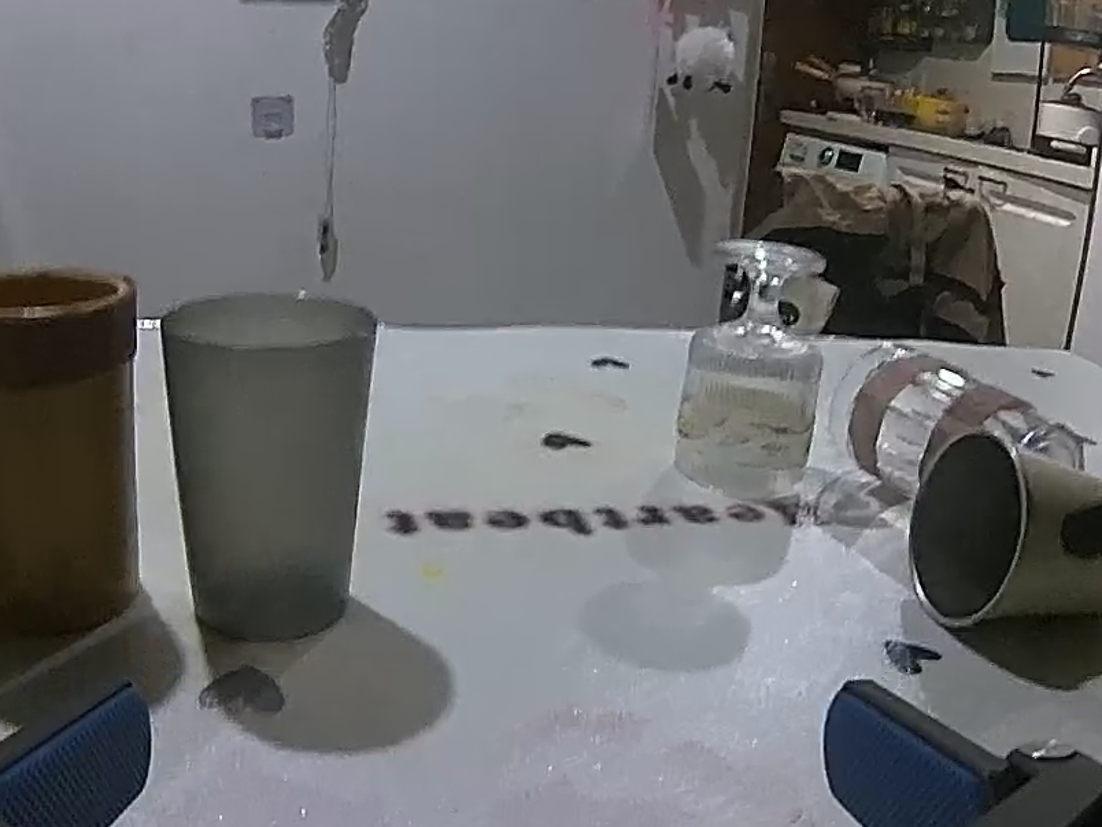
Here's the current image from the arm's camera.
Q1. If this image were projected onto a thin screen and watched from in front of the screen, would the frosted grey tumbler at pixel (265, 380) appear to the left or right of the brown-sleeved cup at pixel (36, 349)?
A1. right

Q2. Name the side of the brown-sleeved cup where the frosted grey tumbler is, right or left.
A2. right

